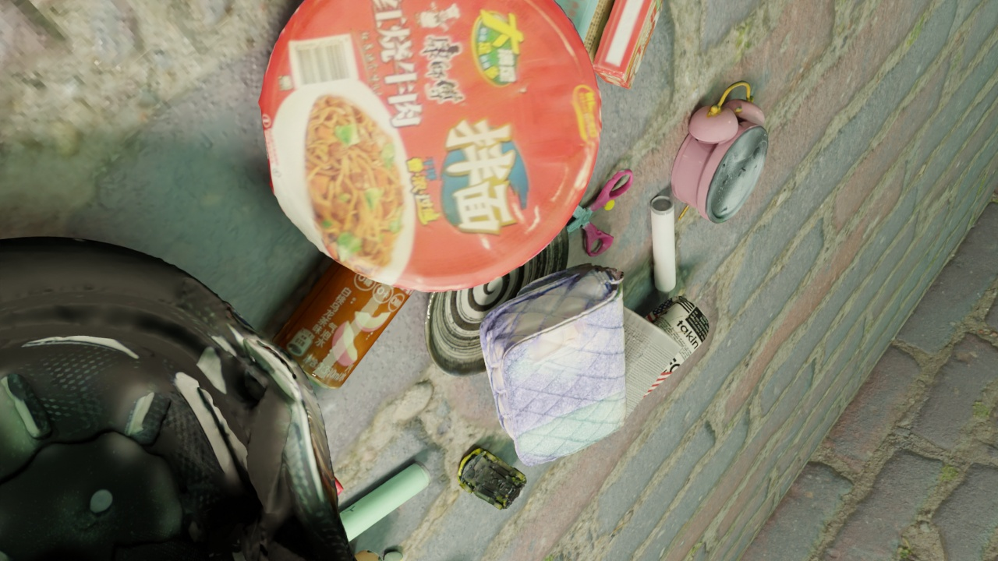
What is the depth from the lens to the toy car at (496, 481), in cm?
78.8
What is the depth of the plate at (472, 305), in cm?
64.2
